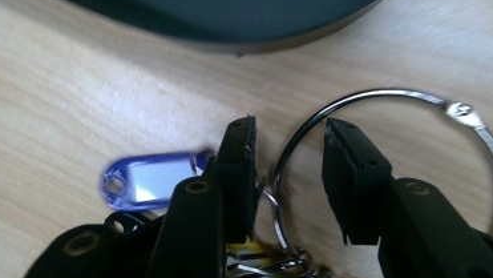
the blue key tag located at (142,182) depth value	0.116 metres
